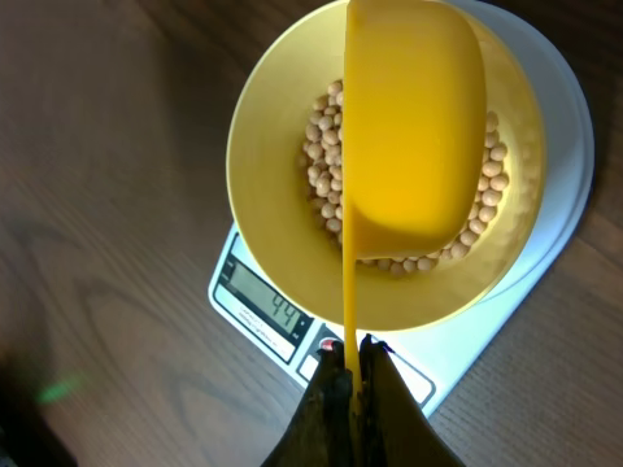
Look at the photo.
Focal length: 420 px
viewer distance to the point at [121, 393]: 36 centimetres
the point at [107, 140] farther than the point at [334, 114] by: 15 centimetres
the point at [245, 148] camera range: 18 centimetres
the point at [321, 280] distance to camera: 18 centimetres
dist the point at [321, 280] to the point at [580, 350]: 13 centimetres
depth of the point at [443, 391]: 21 centimetres
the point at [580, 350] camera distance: 19 centimetres
